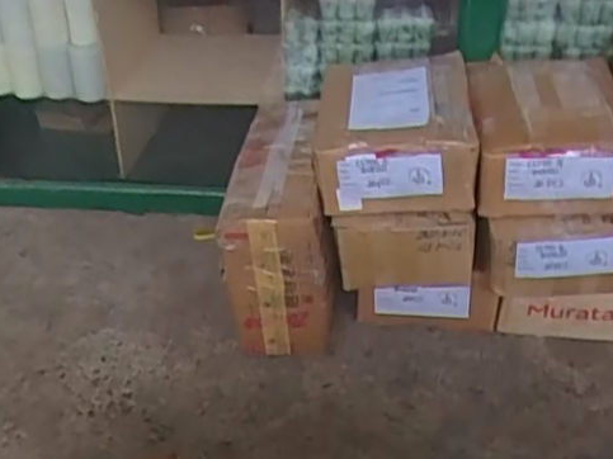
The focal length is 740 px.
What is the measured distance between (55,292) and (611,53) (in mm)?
1422

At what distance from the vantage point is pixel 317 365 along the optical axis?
1.34 m

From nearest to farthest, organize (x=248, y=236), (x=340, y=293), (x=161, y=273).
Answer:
(x=248, y=236), (x=340, y=293), (x=161, y=273)

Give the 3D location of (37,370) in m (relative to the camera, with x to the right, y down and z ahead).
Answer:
(-0.491, 0.259, 1.341)

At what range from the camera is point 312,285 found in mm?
1258

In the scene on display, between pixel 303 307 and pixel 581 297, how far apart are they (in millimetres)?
527

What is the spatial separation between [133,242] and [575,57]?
1.12 metres

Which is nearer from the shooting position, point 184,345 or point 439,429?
point 439,429

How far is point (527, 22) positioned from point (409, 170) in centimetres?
85.1

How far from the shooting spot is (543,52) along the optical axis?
1.78m

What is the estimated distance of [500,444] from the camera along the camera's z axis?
121.6 centimetres

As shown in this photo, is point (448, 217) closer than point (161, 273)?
Yes

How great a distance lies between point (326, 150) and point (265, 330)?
34.9 cm

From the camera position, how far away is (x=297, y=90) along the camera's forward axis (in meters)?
1.49

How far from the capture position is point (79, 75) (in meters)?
1.50

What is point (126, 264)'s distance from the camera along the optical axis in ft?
5.21

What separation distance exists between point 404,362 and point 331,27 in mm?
613

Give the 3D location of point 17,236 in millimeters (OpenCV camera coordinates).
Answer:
(-635, 15, 1610)

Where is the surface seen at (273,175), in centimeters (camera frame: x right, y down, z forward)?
(-5.7, -9.2, 127.3)

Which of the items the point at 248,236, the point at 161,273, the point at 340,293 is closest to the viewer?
the point at 248,236

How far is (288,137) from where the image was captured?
1.35 meters

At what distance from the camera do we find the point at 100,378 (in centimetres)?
131.8

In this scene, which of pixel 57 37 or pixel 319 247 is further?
pixel 57 37
